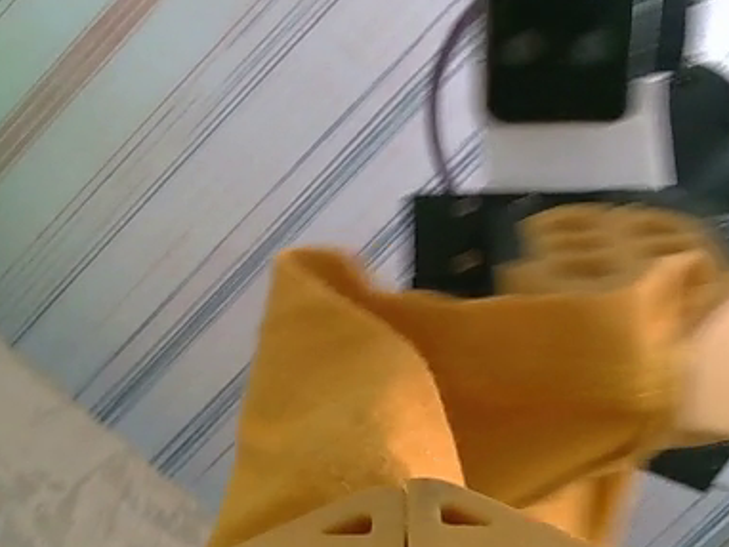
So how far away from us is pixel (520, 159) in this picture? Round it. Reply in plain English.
Pixel (520, 159) sits 0.20 m from the camera.

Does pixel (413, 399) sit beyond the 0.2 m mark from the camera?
No.

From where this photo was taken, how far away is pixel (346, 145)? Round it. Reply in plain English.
From the viewpoint of this photo, pixel (346, 145) is 0.66 m away.

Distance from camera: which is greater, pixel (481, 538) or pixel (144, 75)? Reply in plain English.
Comparing pixel (144, 75) and pixel (481, 538), the more distant object is pixel (144, 75).

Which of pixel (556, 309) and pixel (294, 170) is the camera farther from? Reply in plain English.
Between pixel (556, 309) and pixel (294, 170), the greater distance from the camera belongs to pixel (294, 170).

